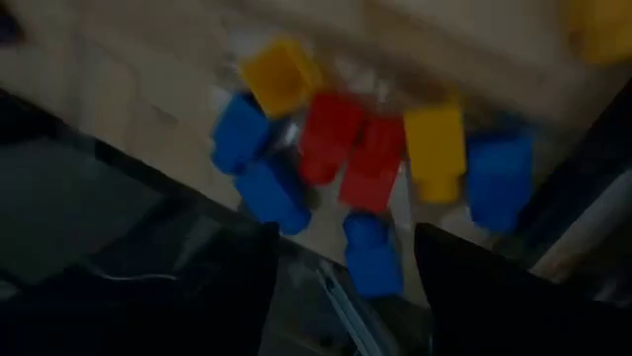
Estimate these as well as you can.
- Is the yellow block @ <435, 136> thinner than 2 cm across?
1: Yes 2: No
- 2
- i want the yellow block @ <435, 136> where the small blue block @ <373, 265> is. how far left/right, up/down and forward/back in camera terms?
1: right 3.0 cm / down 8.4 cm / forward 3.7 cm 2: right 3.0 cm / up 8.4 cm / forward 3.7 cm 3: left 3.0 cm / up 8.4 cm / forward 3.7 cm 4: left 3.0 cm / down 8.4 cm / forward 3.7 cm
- 4
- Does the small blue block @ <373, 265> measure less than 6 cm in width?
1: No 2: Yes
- 2
